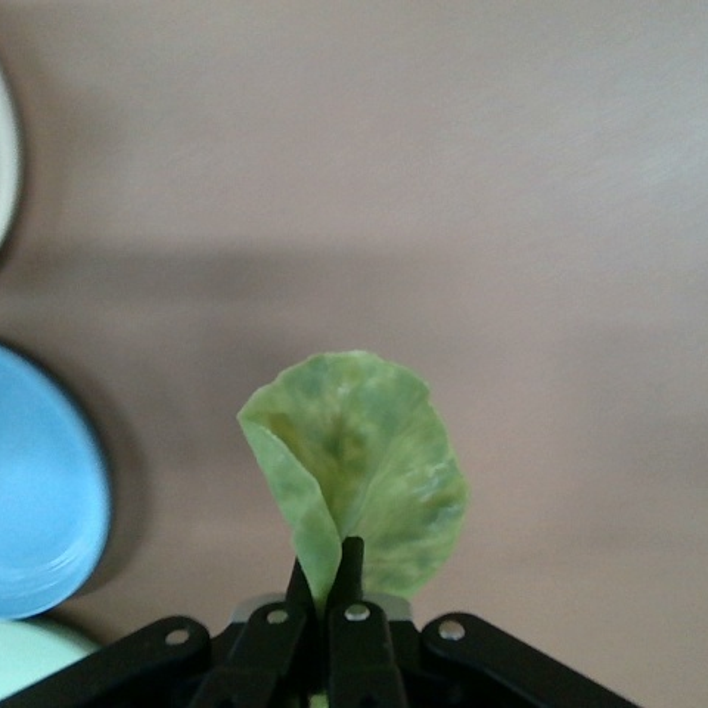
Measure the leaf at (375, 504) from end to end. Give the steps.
True size: about 7.2 cm
Opposite edges: (312, 356), (414, 595)
Size in pixels = sqrt((414 - 312)^2 + (595 - 356)^2) = 260 px
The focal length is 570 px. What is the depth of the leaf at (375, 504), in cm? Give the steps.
Depth = focal length * true size / size in pixels = 570 * 7.2 / 260 = 15.8 cm
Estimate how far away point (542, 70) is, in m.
0.275
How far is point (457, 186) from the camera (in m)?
0.293
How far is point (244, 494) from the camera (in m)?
0.354
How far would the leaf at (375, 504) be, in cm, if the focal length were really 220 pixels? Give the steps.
Depth = focal length * true size / size in pixels = 220 * 7.2 / 260 = 6.1 cm
